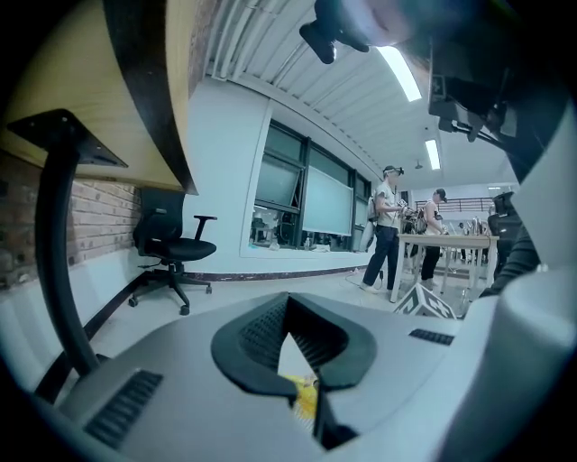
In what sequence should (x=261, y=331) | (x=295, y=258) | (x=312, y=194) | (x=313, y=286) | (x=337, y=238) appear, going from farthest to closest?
(x=337, y=238)
(x=312, y=194)
(x=295, y=258)
(x=313, y=286)
(x=261, y=331)

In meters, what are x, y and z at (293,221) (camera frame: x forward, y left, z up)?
(2.370, -0.126, 0.119)

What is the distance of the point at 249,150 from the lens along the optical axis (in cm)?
155.3

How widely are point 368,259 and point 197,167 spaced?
405.5 centimetres

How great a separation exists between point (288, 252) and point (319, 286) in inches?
25.30

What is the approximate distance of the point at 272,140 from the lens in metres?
2.143

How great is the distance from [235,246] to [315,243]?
163.2 centimetres

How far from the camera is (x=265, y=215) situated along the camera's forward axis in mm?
2144

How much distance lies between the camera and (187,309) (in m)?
0.698

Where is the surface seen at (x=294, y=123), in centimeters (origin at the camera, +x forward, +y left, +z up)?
(210.9, -14.8, 190.8)

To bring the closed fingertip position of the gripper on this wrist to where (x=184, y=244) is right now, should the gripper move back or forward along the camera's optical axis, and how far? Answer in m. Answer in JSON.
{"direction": "forward", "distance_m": 0.771}

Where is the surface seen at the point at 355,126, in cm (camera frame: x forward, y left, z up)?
(217.8, -138.9, 203.4)

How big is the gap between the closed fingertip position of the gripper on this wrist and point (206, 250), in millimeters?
1036

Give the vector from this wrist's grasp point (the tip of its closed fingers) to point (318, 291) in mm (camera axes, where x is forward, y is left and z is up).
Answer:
(1426, -384, -706)

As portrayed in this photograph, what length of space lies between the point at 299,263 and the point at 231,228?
1103 mm

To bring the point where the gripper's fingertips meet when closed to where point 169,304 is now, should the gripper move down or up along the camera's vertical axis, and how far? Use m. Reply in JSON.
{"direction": "down", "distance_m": 0.491}

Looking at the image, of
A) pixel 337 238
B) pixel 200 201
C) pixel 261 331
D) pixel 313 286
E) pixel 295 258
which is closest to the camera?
pixel 261 331

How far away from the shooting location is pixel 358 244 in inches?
140.41

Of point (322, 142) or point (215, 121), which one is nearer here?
point (215, 121)

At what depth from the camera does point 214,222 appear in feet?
4.495

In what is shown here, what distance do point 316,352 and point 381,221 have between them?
6.351 feet

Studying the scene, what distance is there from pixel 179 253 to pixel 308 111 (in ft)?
8.999

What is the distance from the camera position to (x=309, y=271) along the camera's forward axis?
2101mm

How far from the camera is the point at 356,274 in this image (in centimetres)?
247.7

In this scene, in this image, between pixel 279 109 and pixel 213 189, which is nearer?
pixel 213 189

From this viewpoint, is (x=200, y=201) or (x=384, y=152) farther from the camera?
(x=384, y=152)

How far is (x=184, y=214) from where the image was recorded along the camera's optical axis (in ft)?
3.934
